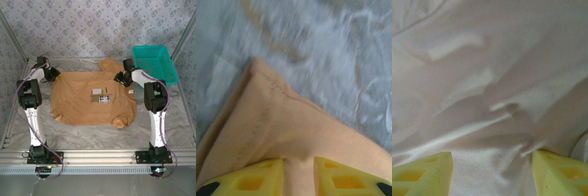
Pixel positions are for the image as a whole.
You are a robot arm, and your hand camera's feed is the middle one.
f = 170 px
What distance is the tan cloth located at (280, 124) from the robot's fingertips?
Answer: 1.1 in.
